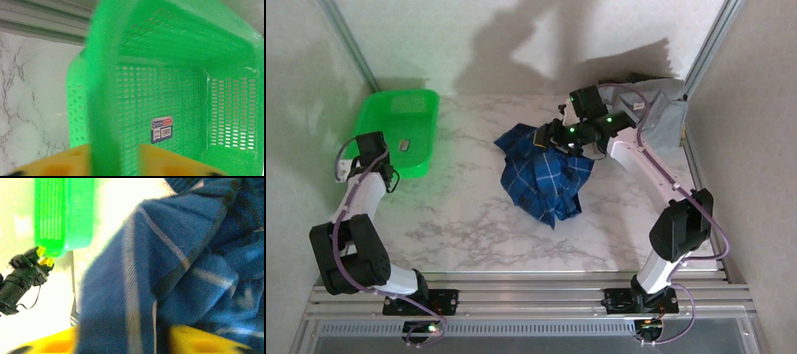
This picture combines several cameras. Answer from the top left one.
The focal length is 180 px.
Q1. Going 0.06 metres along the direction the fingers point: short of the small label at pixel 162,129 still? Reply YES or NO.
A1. YES.

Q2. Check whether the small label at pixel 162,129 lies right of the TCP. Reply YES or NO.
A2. YES.

